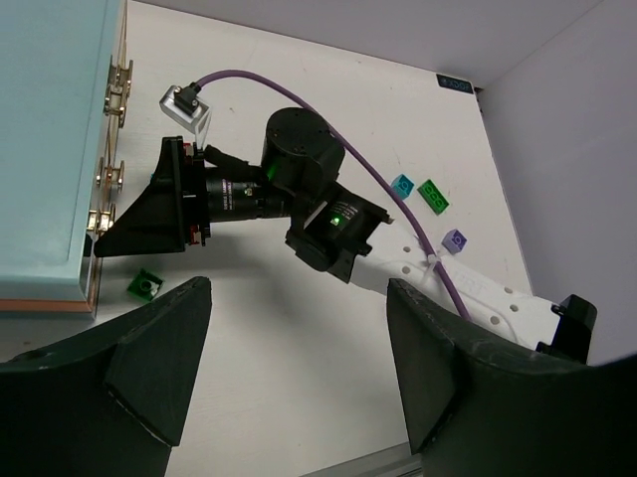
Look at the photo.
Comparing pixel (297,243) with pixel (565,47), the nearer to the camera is pixel (297,243).
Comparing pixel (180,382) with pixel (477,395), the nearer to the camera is pixel (477,395).
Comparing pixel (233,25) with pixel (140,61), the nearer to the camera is pixel (140,61).
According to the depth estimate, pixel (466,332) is 9 cm from the camera.
